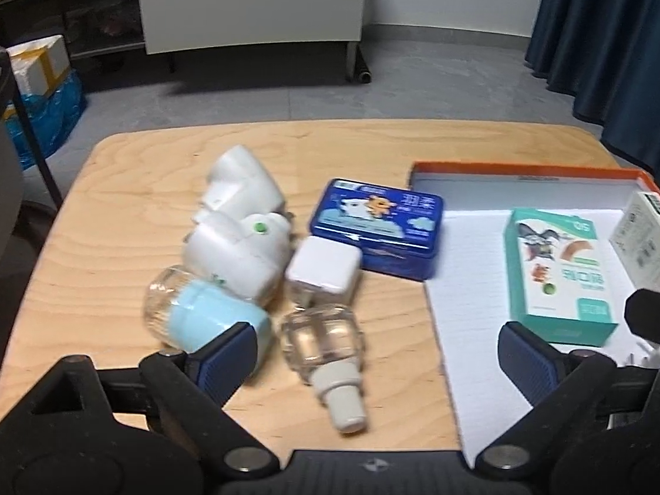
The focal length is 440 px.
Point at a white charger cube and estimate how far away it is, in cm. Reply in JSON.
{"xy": [323, 268], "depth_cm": 27.1}
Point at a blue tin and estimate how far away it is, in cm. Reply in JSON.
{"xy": [392, 223], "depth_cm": 29.7}
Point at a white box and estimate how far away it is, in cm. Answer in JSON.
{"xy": [656, 252], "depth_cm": 28.9}
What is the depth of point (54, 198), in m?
0.646
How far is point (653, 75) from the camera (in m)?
0.984
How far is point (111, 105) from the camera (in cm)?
113.6
